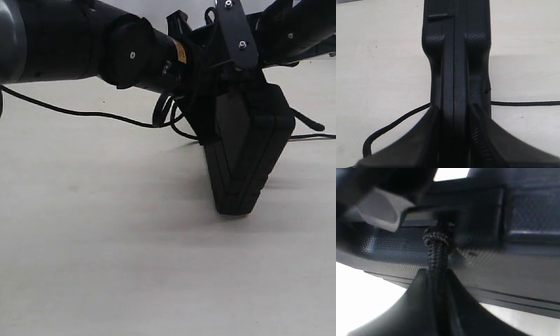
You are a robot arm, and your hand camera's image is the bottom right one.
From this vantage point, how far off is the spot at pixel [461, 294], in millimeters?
It's 89 mm away.
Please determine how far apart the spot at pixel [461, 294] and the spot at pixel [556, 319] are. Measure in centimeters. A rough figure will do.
Just about 22 cm.
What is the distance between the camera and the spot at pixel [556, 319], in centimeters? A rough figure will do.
That's 26 cm.
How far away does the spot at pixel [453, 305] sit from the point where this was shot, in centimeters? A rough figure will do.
I'd estimate 8 cm.
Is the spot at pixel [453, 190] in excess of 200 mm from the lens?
No
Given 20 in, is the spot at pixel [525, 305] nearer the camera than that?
Yes
